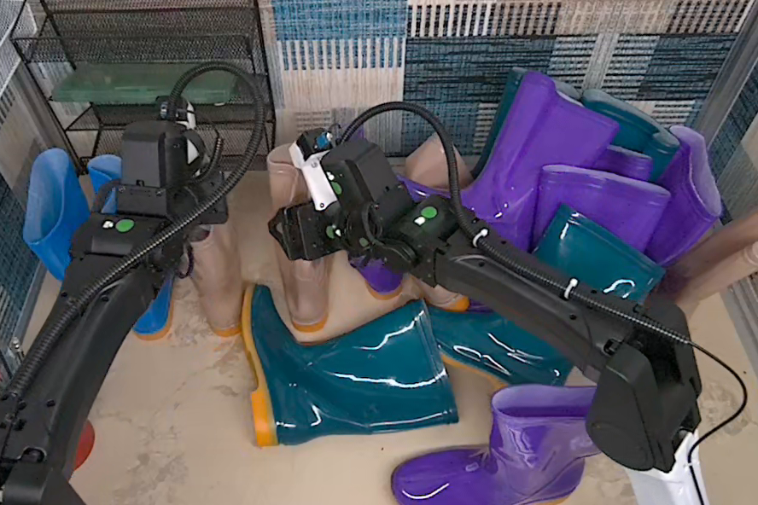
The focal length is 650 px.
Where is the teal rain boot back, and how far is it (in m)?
(634, 129), 0.925 m
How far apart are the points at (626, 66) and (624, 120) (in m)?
0.251
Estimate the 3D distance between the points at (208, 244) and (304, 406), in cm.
25.8
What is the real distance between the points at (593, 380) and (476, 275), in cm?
13.1
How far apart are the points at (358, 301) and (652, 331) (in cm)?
58.2
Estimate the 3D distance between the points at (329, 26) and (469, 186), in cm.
37.3
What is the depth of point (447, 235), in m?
0.617
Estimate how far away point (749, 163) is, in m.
1.095
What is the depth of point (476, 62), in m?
1.116
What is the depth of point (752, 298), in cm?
108.6
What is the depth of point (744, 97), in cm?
110.7
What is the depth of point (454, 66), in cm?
112.1
